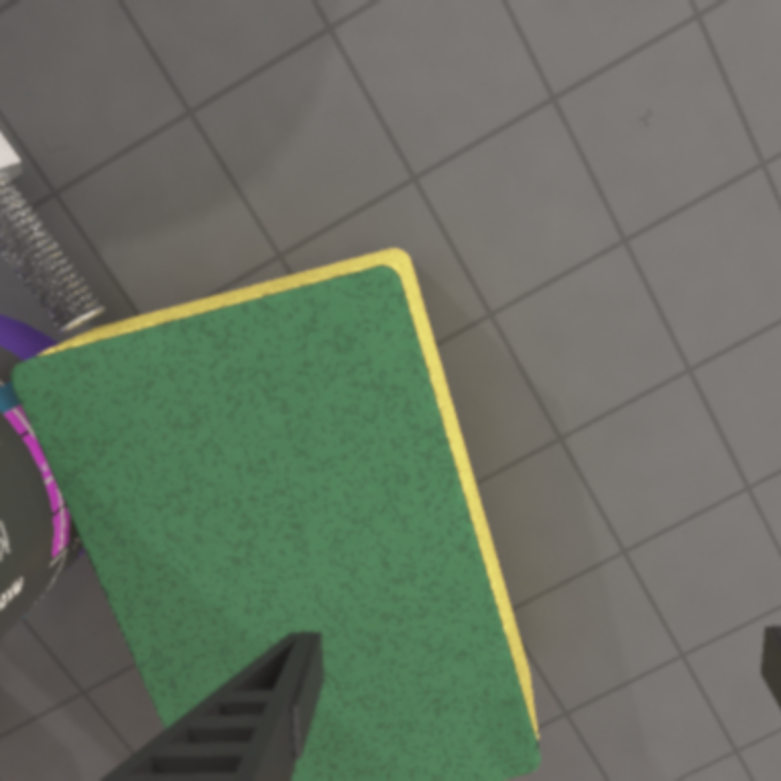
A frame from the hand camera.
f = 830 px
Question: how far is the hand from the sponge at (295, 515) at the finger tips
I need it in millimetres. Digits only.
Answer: 53

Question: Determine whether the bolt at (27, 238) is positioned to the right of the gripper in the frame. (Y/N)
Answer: N.

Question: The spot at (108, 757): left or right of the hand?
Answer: left

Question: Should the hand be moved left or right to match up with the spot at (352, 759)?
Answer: left

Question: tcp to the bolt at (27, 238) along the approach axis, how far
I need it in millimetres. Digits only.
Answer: 49

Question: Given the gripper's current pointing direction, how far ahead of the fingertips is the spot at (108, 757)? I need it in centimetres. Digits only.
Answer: 6.1

